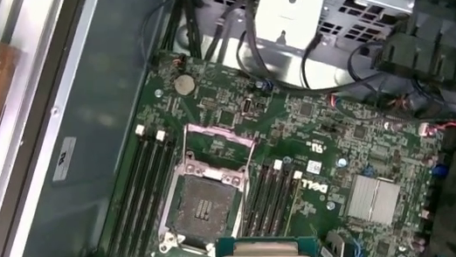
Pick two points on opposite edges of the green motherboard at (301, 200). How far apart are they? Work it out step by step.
True size ≈ 30.4 cm
Edges: (117, 177), (419, 216)
Apparent size = √((419 - 117)² + (216 - 177)²) = 305 px
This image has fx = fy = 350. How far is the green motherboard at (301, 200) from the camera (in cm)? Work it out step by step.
Distance from the camera = focal length × true size / apparent size = 350 × 30.4 / 305 = 34.9 cm
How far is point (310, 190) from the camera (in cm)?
34.6
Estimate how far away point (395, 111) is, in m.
0.347
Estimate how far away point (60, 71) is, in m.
0.196
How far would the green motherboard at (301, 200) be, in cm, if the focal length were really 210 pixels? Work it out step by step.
Distance from the camera = focal length × true size / apparent size = 210 × 30.4 / 305 = 20.9 cm
